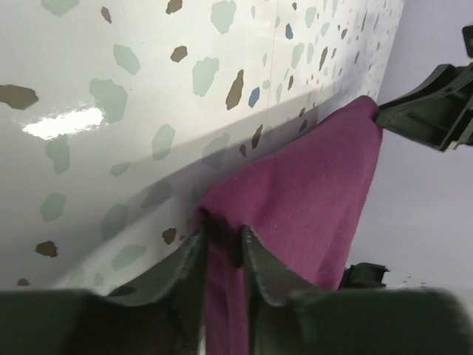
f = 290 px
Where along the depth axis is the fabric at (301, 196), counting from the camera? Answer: 188 mm
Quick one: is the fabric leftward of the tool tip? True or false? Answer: false
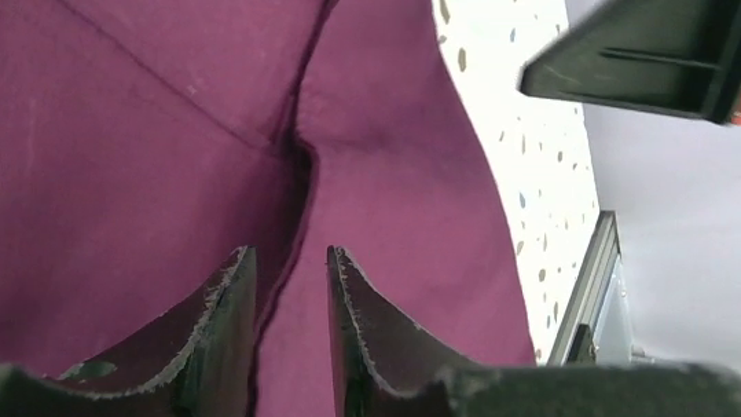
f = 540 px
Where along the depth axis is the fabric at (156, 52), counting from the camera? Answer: 204 mm
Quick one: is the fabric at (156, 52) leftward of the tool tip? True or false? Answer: true
